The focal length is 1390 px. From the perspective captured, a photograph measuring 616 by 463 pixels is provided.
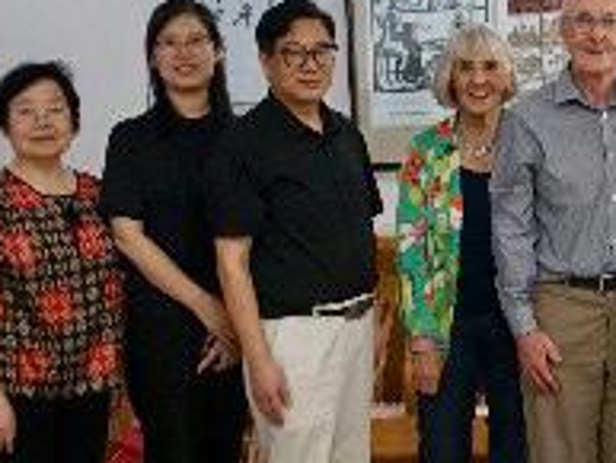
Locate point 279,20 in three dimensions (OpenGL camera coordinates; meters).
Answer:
(-0.06, 0.45, -3.00)

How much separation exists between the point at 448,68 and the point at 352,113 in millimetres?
2184

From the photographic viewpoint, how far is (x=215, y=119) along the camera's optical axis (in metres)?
3.15

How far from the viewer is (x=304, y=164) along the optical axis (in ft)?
9.76

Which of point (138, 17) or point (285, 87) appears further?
point (138, 17)

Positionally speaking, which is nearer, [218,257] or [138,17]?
[218,257]

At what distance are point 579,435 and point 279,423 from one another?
2.09 ft

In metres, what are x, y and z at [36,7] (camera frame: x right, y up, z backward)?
(-1.01, 0.85, -5.57)

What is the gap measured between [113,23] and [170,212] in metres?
2.57

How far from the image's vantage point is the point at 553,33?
512cm

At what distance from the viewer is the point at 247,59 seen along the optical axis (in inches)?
212

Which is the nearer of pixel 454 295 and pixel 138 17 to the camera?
pixel 454 295

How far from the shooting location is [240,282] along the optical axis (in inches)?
116

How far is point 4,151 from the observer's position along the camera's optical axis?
5.65 meters

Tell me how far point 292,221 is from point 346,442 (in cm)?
51

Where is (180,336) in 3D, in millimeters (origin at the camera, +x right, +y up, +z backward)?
(-268, -227, -3091)

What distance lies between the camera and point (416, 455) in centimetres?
371

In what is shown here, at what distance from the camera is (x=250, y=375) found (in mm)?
2973

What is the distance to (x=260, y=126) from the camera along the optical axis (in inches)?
118

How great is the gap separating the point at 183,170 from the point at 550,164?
79cm

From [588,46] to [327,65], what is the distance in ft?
1.87
